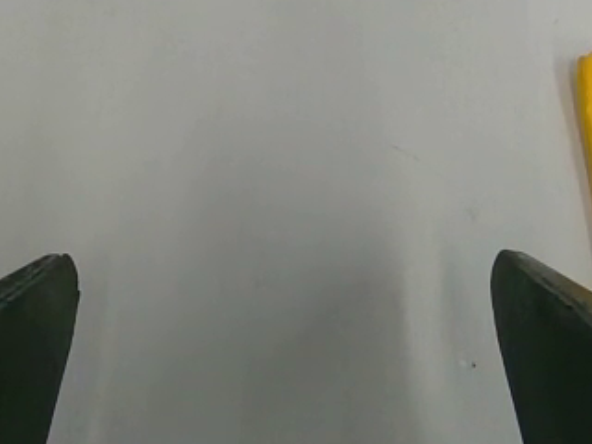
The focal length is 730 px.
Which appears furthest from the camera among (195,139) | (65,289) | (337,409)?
(195,139)

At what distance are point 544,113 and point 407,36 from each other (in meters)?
0.046

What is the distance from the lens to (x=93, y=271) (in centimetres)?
18.9

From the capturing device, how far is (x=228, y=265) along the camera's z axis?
0.191 m

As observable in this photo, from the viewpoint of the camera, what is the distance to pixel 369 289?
18.9cm

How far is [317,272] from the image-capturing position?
0.190 meters

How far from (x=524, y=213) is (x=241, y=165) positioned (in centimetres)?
7.8

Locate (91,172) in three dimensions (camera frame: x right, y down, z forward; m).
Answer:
(-0.057, -0.014, 0.199)

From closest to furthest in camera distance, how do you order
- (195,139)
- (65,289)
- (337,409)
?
1. (65,289)
2. (337,409)
3. (195,139)

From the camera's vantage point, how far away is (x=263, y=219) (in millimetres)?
195

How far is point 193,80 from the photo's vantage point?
8.26 inches

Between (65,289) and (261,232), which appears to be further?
(261,232)

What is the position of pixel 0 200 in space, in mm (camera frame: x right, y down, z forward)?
(-81, -6, 195)

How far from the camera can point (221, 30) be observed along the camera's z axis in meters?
0.216

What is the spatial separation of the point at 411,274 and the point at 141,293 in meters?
0.070

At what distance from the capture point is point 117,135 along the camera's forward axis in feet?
0.666

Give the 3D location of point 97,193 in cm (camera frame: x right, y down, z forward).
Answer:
(-5.5, -0.8, 19.7)

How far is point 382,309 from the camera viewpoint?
0.187 m

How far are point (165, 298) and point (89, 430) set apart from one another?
0.036m

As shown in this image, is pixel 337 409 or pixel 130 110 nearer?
pixel 337 409

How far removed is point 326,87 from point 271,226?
0.150 feet

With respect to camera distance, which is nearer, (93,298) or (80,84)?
(93,298)

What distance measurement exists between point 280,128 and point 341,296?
0.051 metres
